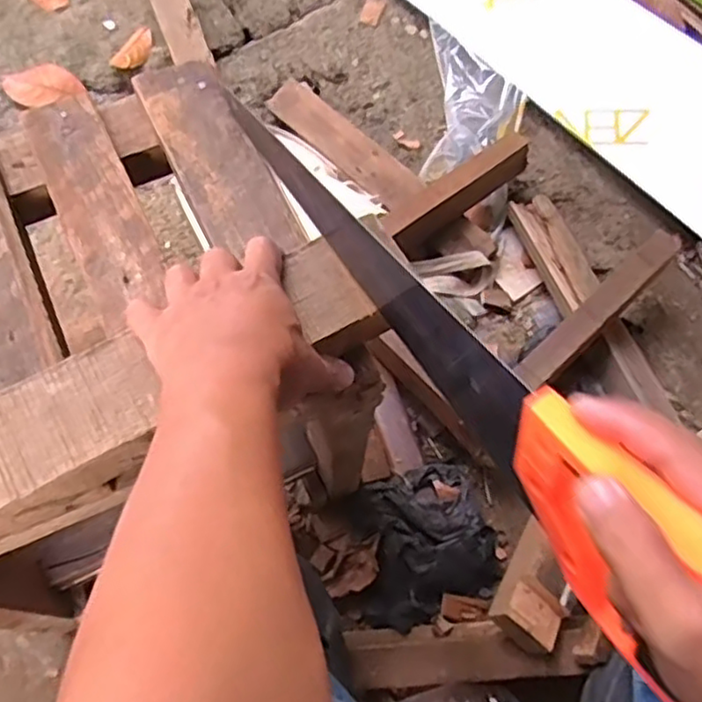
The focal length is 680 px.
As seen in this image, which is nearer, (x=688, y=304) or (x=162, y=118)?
(x=162, y=118)

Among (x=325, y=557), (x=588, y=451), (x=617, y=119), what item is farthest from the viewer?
(x=617, y=119)

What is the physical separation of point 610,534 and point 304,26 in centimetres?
104.7

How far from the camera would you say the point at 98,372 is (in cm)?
39.2

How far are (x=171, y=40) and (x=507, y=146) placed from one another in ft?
1.697

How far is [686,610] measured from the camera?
0.739 ft

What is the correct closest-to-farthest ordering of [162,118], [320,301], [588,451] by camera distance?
[588,451] < [320,301] < [162,118]

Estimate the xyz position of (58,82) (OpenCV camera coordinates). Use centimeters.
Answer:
(-44.7, -41.1, 103.8)

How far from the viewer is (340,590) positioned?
737 mm

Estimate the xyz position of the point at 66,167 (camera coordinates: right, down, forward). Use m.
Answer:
(-0.208, -0.134, 0.496)

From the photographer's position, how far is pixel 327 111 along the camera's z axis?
0.983 m

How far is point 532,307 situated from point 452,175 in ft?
0.692

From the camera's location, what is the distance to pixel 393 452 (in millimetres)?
797

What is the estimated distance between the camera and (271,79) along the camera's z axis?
105.1 cm

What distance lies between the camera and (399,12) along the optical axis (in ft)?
3.612

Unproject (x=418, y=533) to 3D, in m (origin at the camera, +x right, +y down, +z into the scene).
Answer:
(0.073, 0.197, 0.734)

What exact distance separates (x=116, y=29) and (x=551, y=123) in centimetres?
70.9

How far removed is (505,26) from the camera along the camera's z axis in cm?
102.8

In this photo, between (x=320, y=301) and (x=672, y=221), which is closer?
(x=320, y=301)

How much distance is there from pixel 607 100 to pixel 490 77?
17.2 cm

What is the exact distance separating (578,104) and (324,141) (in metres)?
0.366

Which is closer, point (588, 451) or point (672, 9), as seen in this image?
point (588, 451)

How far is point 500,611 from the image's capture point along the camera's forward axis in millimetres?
618
